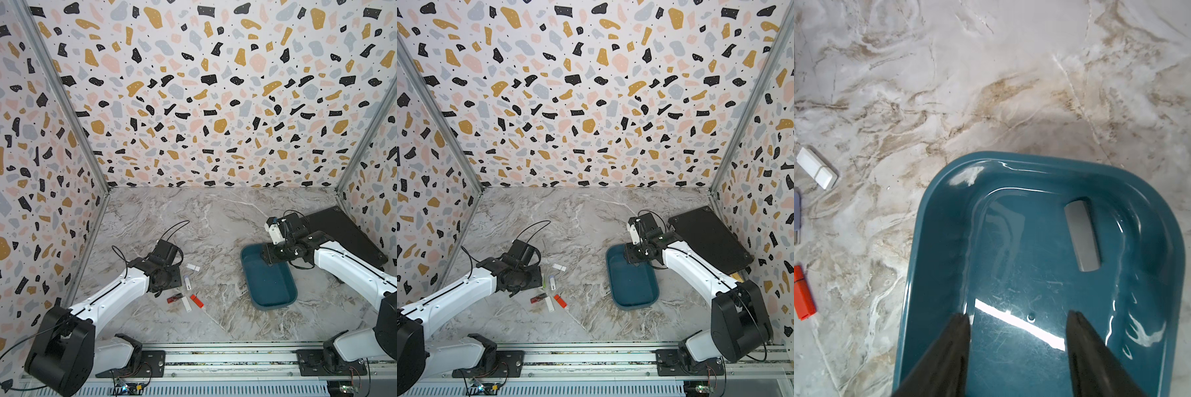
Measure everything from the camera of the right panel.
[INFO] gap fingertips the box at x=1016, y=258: 103mm.
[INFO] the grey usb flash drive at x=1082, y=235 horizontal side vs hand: Right.
